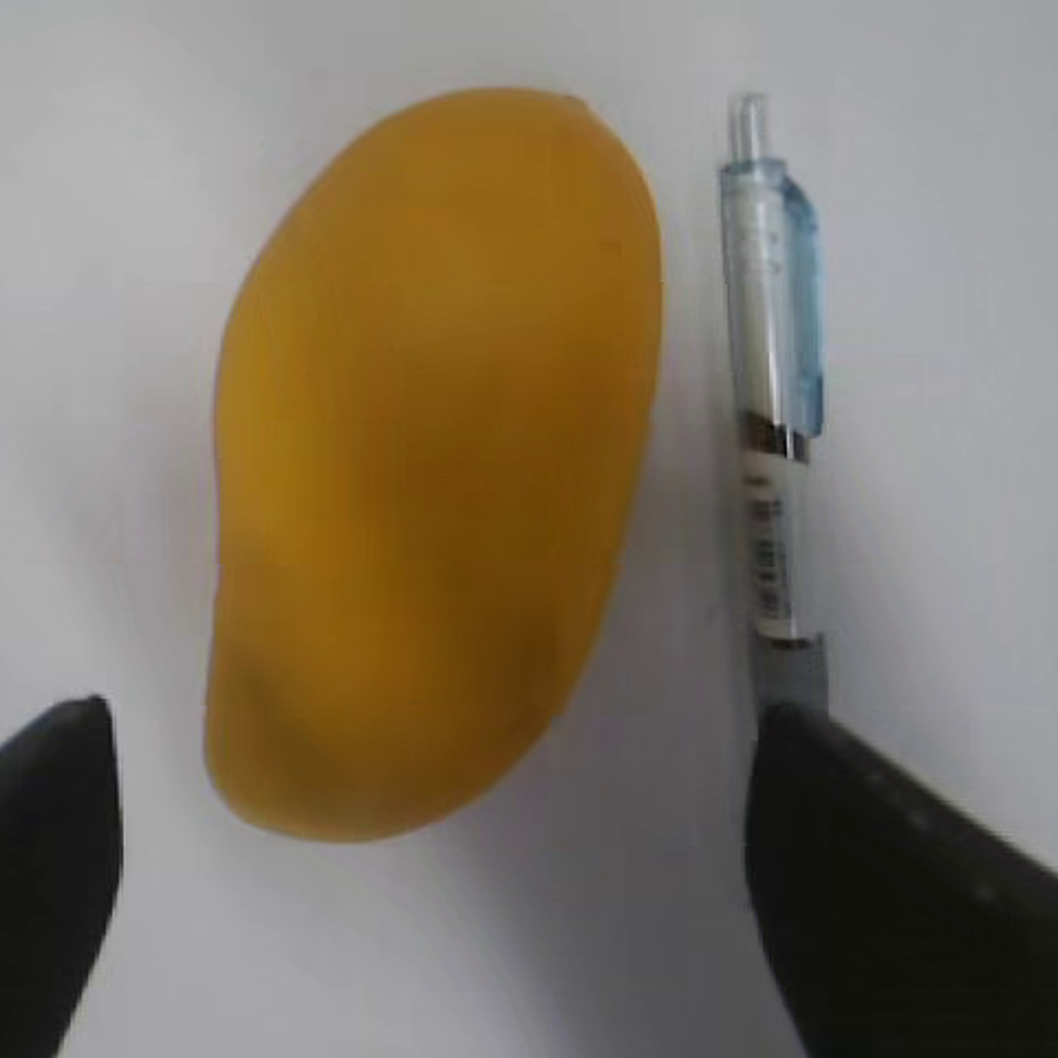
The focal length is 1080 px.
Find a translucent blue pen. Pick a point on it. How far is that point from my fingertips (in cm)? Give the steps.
Where the fingertips would meet: at (430, 810), depth ≈ 12.0 cm
Translucent blue pen: at (770, 219), depth ≈ 18.3 cm
Ahead = object depth − fingertip depth = 18.3 − 12.0 = 6.3 cm
Right of the fingertips ≈ 5.8 cm
Down from the fingertips ≈ -8.1 cm
Total distance = √(ahead² + right² + down²) = √(6.3² + 5.8² + (-8.1)²) = 11.8 cm
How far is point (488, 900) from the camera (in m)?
0.210
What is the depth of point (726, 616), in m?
0.201
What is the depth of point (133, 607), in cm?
20.2
